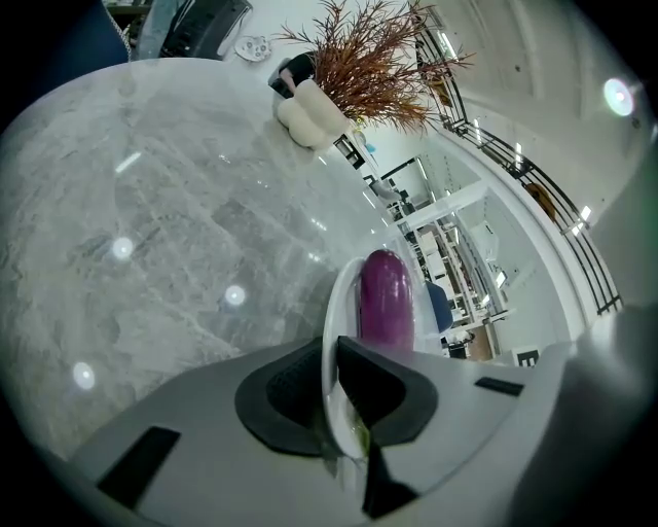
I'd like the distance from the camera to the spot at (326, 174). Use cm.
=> 25.4 cm
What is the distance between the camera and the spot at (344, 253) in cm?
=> 19.6 cm
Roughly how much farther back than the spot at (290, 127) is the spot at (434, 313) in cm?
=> 57.6 cm
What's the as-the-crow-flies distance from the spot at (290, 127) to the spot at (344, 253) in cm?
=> 21.3 cm
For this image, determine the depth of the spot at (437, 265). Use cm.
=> 239.3 cm
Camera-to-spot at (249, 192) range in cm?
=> 11.3 cm
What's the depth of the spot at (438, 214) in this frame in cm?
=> 259.8 cm
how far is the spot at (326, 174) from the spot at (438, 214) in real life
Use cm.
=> 322.5 cm
